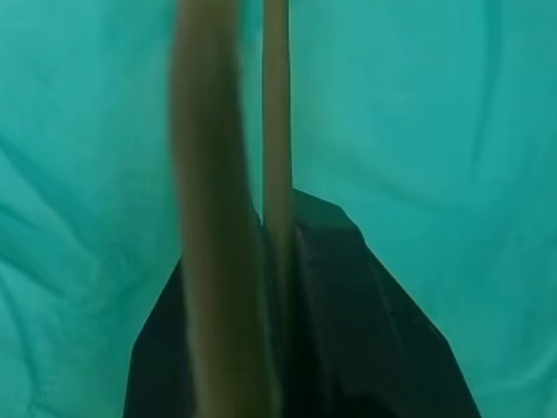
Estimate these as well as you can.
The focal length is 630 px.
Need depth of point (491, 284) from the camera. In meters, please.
0.127 m

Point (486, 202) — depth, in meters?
0.129 m

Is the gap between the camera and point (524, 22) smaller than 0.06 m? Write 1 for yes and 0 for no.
0

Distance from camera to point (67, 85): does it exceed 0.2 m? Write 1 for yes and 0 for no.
0

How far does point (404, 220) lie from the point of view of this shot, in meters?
0.125 m

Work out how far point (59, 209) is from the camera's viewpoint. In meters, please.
0.138 m

